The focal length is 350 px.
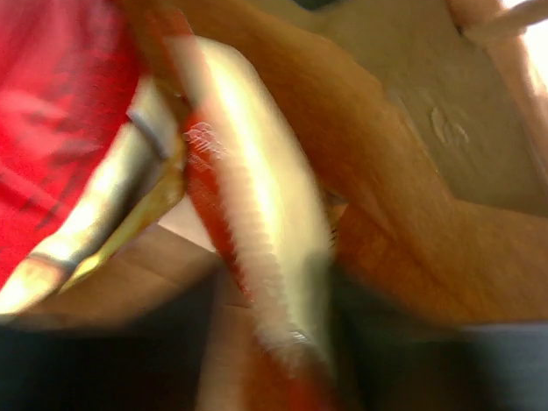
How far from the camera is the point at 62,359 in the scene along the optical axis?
0.032 metres

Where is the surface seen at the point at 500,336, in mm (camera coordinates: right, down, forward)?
(22, 13, 33)

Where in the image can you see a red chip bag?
[44,125]

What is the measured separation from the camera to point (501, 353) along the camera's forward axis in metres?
0.031

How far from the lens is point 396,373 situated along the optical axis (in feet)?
0.129

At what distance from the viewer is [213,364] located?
2.45 inches

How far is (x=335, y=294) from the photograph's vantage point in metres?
0.093

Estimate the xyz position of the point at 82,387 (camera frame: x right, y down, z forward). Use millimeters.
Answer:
(-17, 16, 30)

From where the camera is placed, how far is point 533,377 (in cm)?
3.0

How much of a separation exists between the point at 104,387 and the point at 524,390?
1.49 inches

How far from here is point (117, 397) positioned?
0.035 metres

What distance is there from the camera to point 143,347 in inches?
1.59
